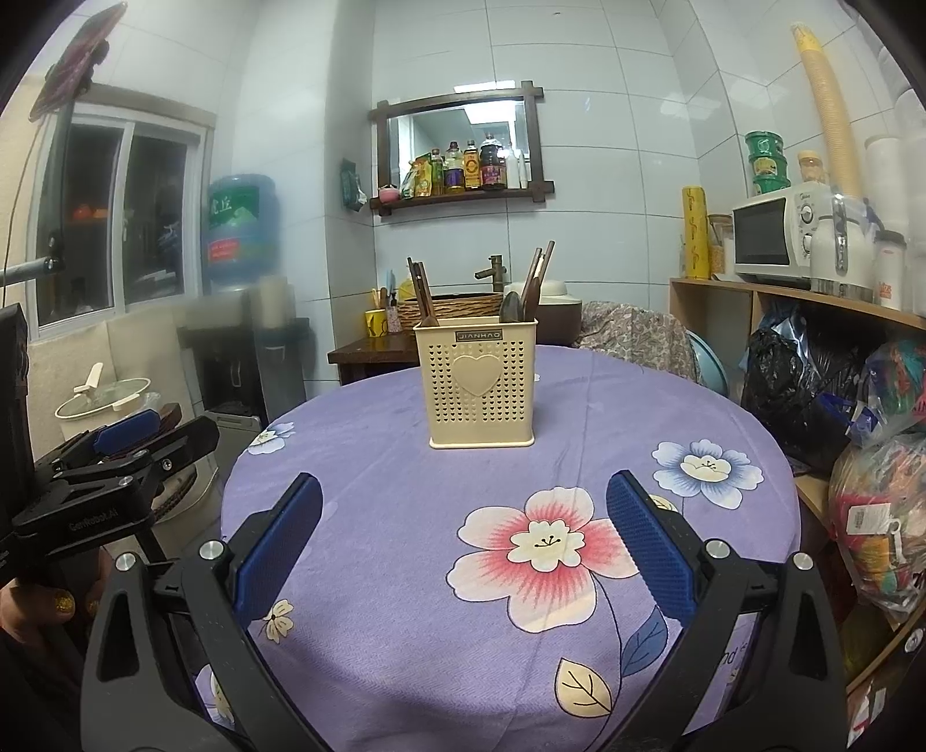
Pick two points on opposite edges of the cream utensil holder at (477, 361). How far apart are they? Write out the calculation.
Real span ≈ 13.2 cm
Opposite edges: (422, 383), (533, 380)
Apparent span = sqrt((533 - 422)^2 + (383 - 380)^2) = 111 px
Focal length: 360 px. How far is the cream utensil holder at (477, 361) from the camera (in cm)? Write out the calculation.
Depth = focal length * real span / apparent span = 360 * 13.2 / 111 = 42.8 cm
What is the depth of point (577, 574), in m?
0.227
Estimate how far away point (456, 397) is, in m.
0.427
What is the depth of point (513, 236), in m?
1.385
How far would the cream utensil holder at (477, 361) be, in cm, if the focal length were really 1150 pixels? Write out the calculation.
Depth = focal length * real span / apparent span = 1150 * 13.2 / 111 = 136.8 cm
